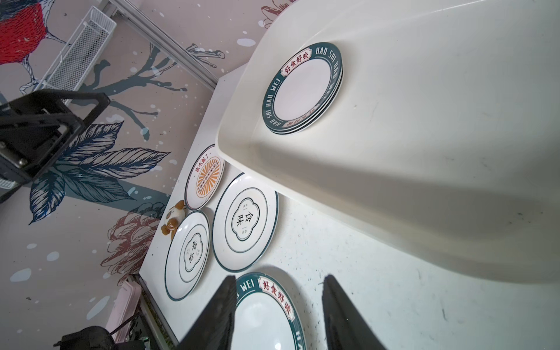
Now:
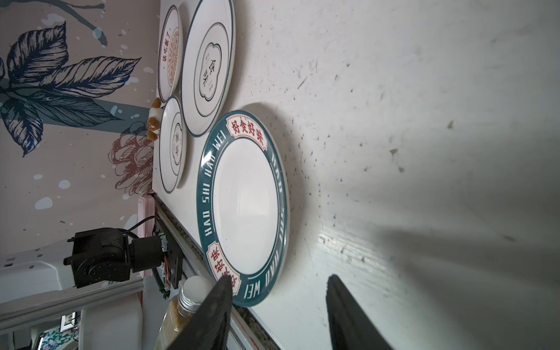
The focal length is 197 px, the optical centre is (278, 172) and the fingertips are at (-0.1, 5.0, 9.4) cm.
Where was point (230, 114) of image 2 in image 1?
[264, 275]
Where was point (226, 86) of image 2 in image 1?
[264, 251]
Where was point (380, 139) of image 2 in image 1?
out of view
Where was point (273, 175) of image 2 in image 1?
[295, 347]
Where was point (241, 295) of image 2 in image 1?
out of view
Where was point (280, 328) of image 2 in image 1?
out of view
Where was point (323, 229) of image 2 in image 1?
out of view
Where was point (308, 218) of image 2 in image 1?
out of view
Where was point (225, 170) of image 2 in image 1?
[245, 310]
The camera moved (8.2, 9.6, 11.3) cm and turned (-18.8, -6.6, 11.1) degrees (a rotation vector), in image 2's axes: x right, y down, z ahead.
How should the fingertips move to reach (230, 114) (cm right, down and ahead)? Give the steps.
Same point in image 1: (264, 275)
Lens distortion: small, but non-square pixels can throw off triangulation
Depth ≈ 20.2 cm
Right of the camera ≈ -5.0 cm
Down from the camera ≈ -5.5 cm
Offset = (right, down, depth) - fingertips = (-5.0, -5.5, 20.2) - (-0.1, 5.0, 9.4) = (-4.9, -10.5, 10.8) cm
Would closing now pinch that exact spot? no
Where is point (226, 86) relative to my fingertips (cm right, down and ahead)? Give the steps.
Same point in image 1: (264, 251)
Lens distortion: small, but non-square pixels can throw off triangulation
Depth ≈ 21.3 cm
Right of the camera ≈ -5.7 cm
Down from the camera ≈ -8.6 cm
Offset = (right, down, depth) - fingertips = (-5.7, -8.6, 21.3) - (-0.1, 5.0, 9.4) = (-5.6, -13.6, 11.9) cm
Would closing now pinch that exact spot? no
